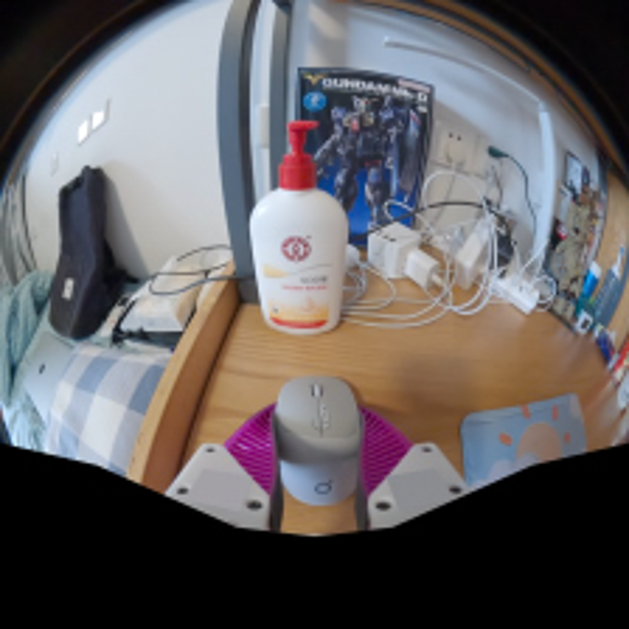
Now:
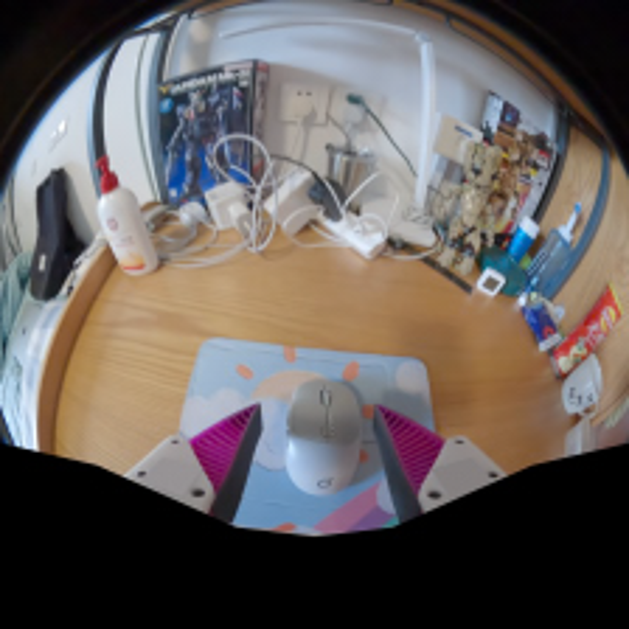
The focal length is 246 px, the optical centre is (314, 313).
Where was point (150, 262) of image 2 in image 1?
[333, 317]
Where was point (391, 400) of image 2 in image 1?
[571, 425]
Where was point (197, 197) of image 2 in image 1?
hidden
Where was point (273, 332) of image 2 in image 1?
[508, 395]
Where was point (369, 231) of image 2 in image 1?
[529, 289]
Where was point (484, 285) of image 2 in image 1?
[581, 325]
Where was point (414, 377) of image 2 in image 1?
[575, 406]
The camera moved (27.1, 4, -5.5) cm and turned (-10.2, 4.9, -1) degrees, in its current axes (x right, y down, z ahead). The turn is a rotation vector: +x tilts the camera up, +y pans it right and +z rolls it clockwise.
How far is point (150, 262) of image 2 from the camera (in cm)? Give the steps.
Same point in image 1: (333, 317)
Lens distortion: too large to triangulate
Depth ≈ 33.3 cm
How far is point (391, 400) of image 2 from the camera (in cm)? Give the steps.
Same point in image 1: (571, 425)
Lens distortion: too large to triangulate
Depth ≈ 26.3 cm
